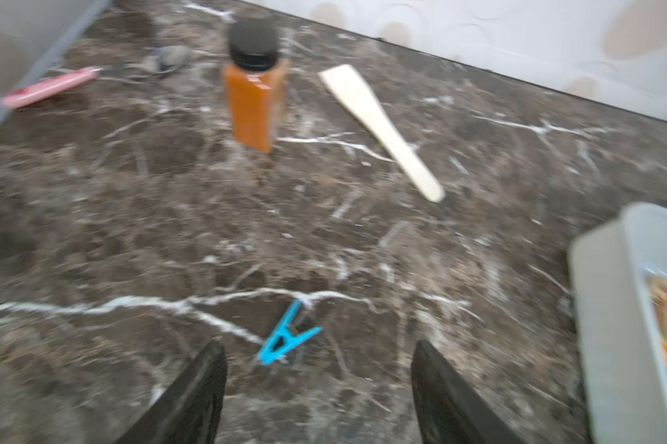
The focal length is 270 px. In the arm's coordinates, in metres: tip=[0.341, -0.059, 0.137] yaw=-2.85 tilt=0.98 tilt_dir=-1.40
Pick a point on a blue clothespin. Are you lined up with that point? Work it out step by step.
Blue clothespin: pixel (285, 338)
Spot straight below the gripper: (289, 359)
Gap right in the image ~ -0.005 m
Gap up in the image ~ 0.013 m
Image right, in the arm's axes = (cos(yaw), sin(yaw)) = (cos(-2.85), sin(-2.85)) = (-0.958, -0.287)
Image up, in the arm's axes = (-sin(yaw), cos(yaw)) = (0.287, -0.958)
Move = gap right * image right + gap up * image up = -0.005 * (-0.958, -0.287) + 0.013 * (0.287, -0.958) = (0.009, -0.011) m
New position = tip + move = (0.341, -0.059) + (0.009, -0.011) = (0.350, -0.070) m
Length of the move = sqrt(0.009**2 + (-0.011)**2) = 0.014 m
Lined up (within 0.02 m)? 0.014 < 0.02, so yes
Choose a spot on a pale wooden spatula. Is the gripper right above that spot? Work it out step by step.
Pale wooden spatula: pixel (380, 127)
Spot straight below the gripper: (289, 359)
Gap right in the image ~ 0.100 m
Gap up in the image ~ 0.233 m
Image right, in the arm's axes = (cos(yaw), sin(yaw)) = (cos(-2.85), sin(-2.85)) = (-0.958, -0.287)
Image up, in the arm's axes = (-sin(yaw), cos(yaw)) = (0.287, -0.958)
Move = gap right * image right + gap up * image up = 0.100 * (-0.958, -0.287) + 0.233 * (0.287, -0.958) = (-0.029, -0.252) m
New position = tip + move = (0.341, -0.059) + (-0.029, -0.252) = (0.312, -0.311) m
Length of the move = sqrt((-0.029)**2 + (-0.252)**2) = 0.254 m
Lined up (within 0.02 m)? 0.254 >= 0.02, so no
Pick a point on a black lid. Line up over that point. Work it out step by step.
Black lid: pixel (253, 43)
Spot straight below the gripper: (289, 359)
Gap right in the image ~ -0.043 m
Gap up in the image ~ 0.193 m
Image right, in the arm's axes = (cos(yaw), sin(yaw)) = (cos(-2.85), sin(-2.85)) = (-0.958, -0.287)
Image up, in the arm's axes = (-sin(yaw), cos(yaw)) = (0.287, -0.958)
Move = gap right * image right + gap up * image up = -0.043 * (-0.958, -0.287) + 0.193 * (0.287, -0.958) = (0.097, -0.173) m
New position = tip + move = (0.341, -0.059) + (0.097, -0.173) = (0.438, -0.232) m
Length of the move = sqrt(0.097**2 + (-0.173)**2) = 0.198 m
Lined up before the move (within 0.02 m)? 0.198 >= 0.02, so no
